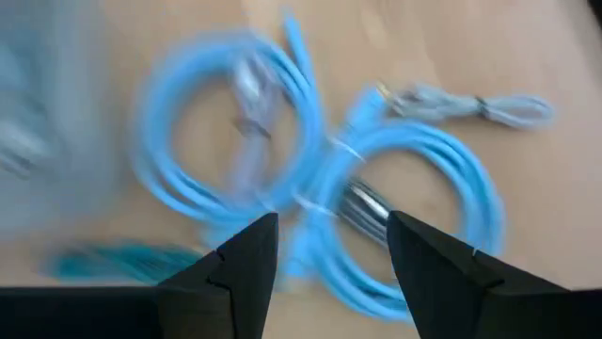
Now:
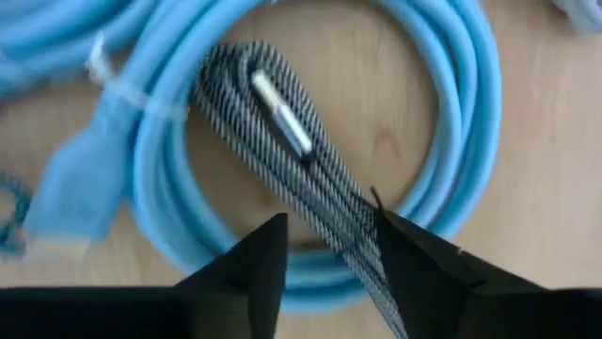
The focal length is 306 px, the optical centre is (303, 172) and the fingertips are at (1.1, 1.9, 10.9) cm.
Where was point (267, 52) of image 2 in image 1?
[356, 178]
